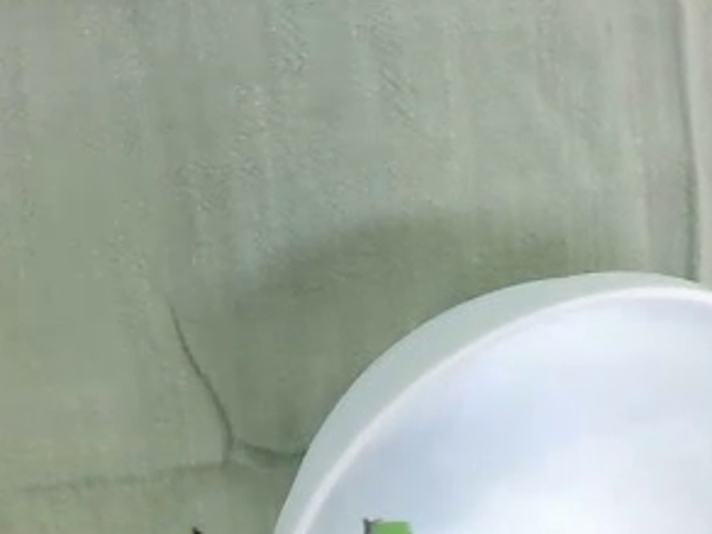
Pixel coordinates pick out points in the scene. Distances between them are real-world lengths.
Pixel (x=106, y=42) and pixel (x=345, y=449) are 0.09 meters apart.
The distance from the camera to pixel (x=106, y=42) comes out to 0.16 meters.
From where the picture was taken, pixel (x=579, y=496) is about 0.17 meters away.
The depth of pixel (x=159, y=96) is 0.16 meters.
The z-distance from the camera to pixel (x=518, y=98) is 0.18 meters.
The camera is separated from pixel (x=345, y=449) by 0.14 meters.
